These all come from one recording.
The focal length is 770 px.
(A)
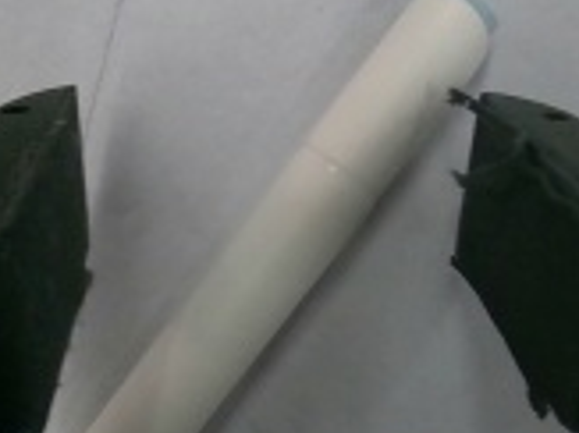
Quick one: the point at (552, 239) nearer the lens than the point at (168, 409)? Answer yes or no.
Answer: Yes
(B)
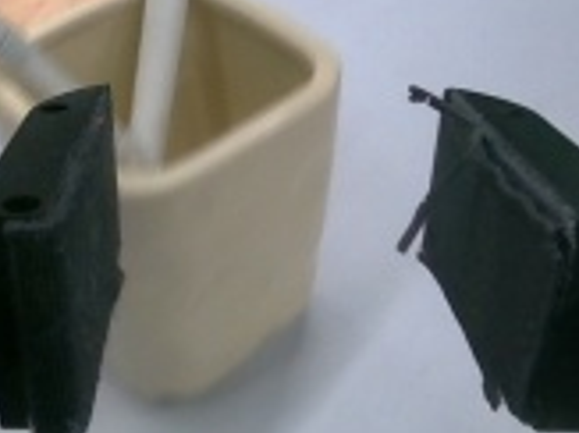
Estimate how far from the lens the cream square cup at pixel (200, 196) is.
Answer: 187 mm
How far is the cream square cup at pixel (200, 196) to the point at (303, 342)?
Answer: 108 mm
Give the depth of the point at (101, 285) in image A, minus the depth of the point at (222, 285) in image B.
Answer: -105 mm
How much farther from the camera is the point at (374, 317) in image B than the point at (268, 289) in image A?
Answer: 183 mm
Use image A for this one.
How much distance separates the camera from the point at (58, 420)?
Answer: 114 mm
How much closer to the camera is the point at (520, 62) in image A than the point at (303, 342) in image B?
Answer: 166 mm
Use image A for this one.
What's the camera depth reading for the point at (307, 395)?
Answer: 114 mm
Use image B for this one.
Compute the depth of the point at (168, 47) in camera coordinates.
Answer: 231 mm
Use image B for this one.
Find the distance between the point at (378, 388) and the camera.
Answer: 267 mm
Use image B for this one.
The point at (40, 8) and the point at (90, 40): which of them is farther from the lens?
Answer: The point at (40, 8)
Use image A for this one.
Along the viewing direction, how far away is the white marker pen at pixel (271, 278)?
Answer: 104 mm
